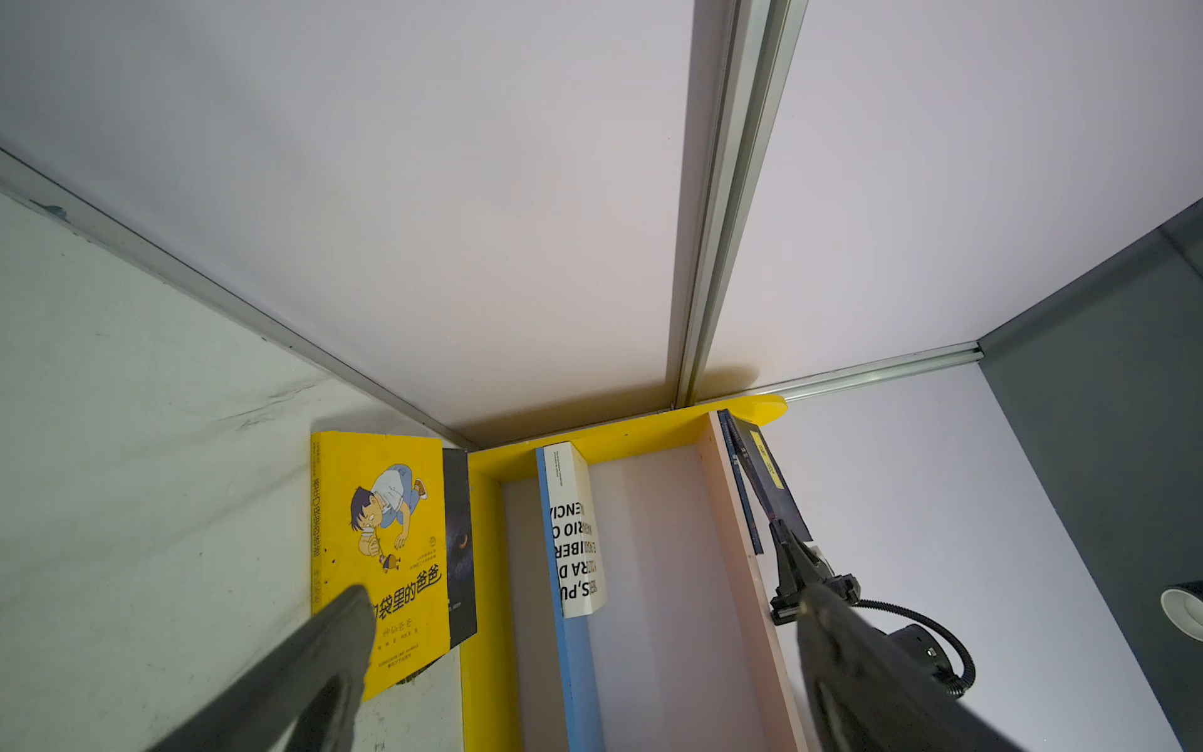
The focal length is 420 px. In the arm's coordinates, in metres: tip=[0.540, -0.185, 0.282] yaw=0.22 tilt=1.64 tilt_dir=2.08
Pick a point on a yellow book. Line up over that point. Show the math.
Yellow book: at (378, 510)
Spot straight below the gripper: left of the image
Gap right in the image ≈ 0.074 m
Gap up in the image ≈ 0.298 m
Image right, in the arm's axes = (cos(yaw), sin(yaw)) = (cos(0.22), sin(0.22)) = (0.976, 0.218)
Image up, in the arm's axes = (-sin(yaw), cos(yaw)) = (-0.218, 0.976)
Move = gap right × image right + gap up × image up = 0.074 × (0.976, 0.218) + 0.298 × (-0.218, 0.976) = (0.007, 0.307) m
Goal = tip + move = (0.540, -0.185) + (0.007, 0.307) = (0.547, 0.122) m
Distance to move = √(0.007² + 0.307²) = 0.307 m
Already lined up (within 0.02 m)? 0.307 ≥ 0.02, so no
